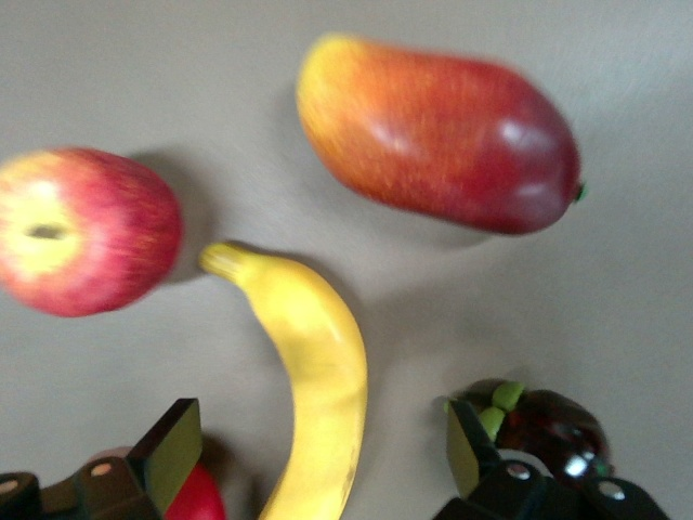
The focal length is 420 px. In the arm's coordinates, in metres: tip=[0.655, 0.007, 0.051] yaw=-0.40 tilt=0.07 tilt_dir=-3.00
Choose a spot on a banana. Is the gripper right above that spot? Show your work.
Banana: pixel (309, 322)
Going straight down, the gripper lands at: (330, 396)
Offset right in the picture: about -0.009 m
Offset up in the picture: about 0.034 m
Picture right, in the arm's axes = (cos(yaw), sin(yaw)) = (cos(-0.40), sin(-0.40)) = (0.921, -0.389)
Picture up, in the arm's axes = (-sin(yaw), cos(yaw)) = (0.389, 0.921)
Move = offset right * picture right + offset up * picture up = -0.009 * (0.921, -0.389) + 0.034 * (0.389, 0.921) = (0.005, 0.035) m
New position = tip + move = (0.655, 0.007) + (0.005, 0.035) = (0.660, 0.042) m
Length of the move = sqrt(0.005^2 + 0.035^2) = 0.035 m
Lined up (within 0.02 m)? 0.035 >= 0.02, so no
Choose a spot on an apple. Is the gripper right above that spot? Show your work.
Apple: pixel (92, 222)
Going straight down, the gripper lands at: (330, 396)
Offset right in the picture: about -0.085 m
Offset up in the picture: about 0.080 m
Picture right, in the arm's axes = (cos(yaw), sin(yaw)) = (cos(-0.40), sin(-0.40)) = (0.921, -0.389)
Picture up, in the arm's axes = (-sin(yaw), cos(yaw)) = (0.389, 0.921)
Move = offset right * picture right + offset up * picture up = -0.085 * (0.921, -0.389) + 0.080 * (0.389, 0.921) = (-0.047, 0.107) m
New position = tip + move = (0.655, 0.007) + (-0.047, 0.107) = (0.608, 0.114) m
Length of the move = sqrt((-0.047)^2 + 0.107^2) = 0.117 m
Lined up (within 0.02 m)? 0.117 >= 0.02, so no
